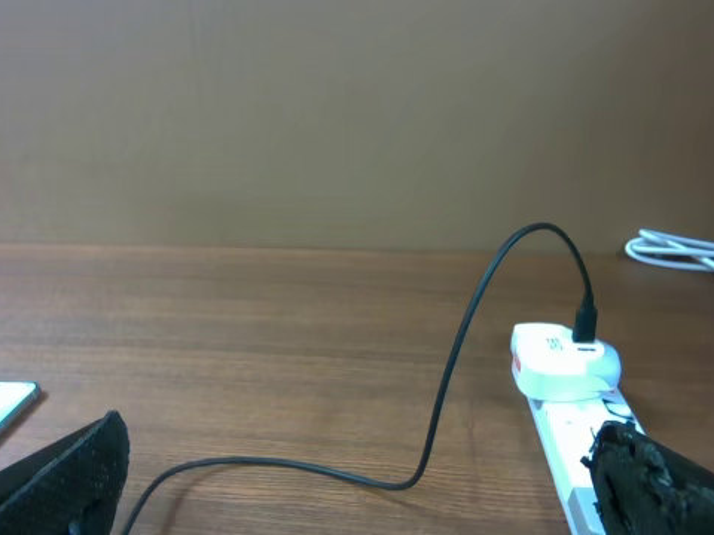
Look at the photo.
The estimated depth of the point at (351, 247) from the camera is 25.4 inches.
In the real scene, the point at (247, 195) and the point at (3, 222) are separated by 13.7 inches, point to point.
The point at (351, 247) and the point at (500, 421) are 13.4 inches apart.
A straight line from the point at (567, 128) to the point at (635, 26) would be 4.8 inches long.
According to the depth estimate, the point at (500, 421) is 14.0 inches from the camera.
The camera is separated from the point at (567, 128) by 22.1 inches.
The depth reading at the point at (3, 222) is 26.0 inches.
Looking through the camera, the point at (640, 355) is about 16.8 inches away.
